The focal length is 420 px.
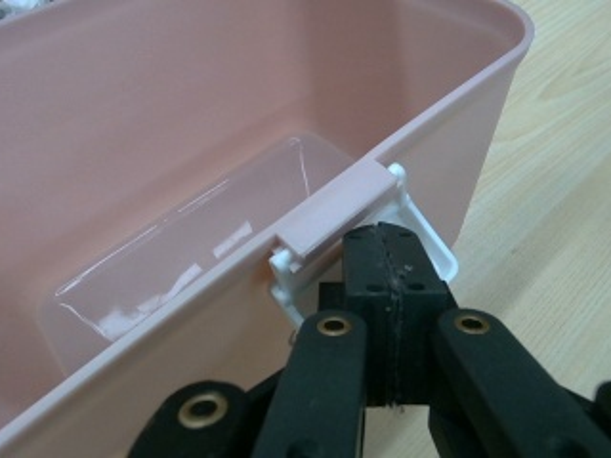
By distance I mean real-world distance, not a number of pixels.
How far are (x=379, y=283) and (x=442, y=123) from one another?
0.063 metres

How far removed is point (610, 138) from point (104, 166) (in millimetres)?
321

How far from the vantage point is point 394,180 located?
0.100 metres

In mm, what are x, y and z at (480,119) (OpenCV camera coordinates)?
(59, -37, 136)

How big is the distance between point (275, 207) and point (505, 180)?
0.148m

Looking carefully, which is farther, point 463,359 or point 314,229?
point 314,229

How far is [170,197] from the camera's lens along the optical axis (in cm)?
26.4

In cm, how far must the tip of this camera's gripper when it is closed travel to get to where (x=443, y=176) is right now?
5.3

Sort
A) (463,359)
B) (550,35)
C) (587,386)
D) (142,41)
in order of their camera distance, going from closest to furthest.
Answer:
(463,359), (587,386), (142,41), (550,35)

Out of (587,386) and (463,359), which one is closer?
(463,359)

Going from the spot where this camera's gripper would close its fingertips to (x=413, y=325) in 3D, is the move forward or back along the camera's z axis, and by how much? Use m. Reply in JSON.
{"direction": "back", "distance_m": 0.039}

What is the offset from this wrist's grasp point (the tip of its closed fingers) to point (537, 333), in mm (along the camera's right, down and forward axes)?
(96, 44, 85)

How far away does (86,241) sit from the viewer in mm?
246

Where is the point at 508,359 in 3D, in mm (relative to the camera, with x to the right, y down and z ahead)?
(30, 19, 58)

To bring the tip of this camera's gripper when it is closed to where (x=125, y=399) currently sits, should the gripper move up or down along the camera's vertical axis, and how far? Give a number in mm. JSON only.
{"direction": "down", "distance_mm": 29}

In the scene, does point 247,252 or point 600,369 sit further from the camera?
point 600,369

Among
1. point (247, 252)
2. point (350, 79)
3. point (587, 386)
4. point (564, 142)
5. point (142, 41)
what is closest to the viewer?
point (247, 252)

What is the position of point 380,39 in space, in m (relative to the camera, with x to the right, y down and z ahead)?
(0.037, -0.092, 0.198)

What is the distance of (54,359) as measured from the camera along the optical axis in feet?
0.711

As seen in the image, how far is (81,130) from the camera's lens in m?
0.210

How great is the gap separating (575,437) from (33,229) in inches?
9.63

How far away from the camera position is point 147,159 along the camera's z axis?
24.2 centimetres

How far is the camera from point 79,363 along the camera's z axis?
21.5cm

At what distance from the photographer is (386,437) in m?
0.179

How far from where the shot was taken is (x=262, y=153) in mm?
287

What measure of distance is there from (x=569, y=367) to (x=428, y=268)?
159 millimetres
